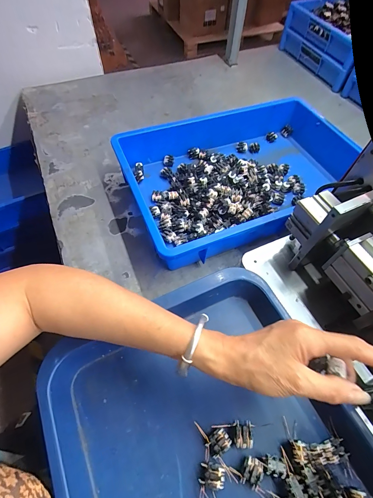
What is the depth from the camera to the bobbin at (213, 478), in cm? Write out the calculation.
Edge pixels: (211, 461), (211, 491)
Actual size parallel to the image plane ≈ 3.0 cm
Apparent size = 491 - 461 = 30 px
Focal length ≈ 260 px
Distance = focal length · actual size / apparent size = 260 · 3.0 / 30 = 26.0 cm
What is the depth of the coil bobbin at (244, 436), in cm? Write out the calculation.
Edge pixels: (246, 421), (246, 449)
Actual size parallel to the image plane ≈ 3.0 cm
Apparent size = 449 - 421 = 28 px
Distance = focal length · actual size / apparent size = 260 · 3.0 / 28 = 27.9 cm
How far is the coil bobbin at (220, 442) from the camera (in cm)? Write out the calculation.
Edge pixels: (220, 427), (220, 455)
Actual size parallel to the image plane ≈ 3.0 cm
Apparent size = 455 - 427 = 28 px
Distance = focal length · actual size / apparent size = 260 · 3.0 / 28 = 27.9 cm
